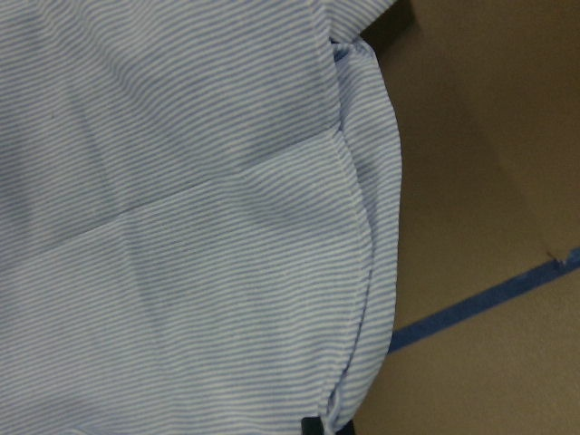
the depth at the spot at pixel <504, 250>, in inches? 8.2 in
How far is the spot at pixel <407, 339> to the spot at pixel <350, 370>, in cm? 5.4 cm
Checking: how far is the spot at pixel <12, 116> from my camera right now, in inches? 9.0 in
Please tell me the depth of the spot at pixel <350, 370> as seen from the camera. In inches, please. 6.9 in
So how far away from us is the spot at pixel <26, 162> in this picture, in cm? 23.3 cm
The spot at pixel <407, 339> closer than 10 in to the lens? yep
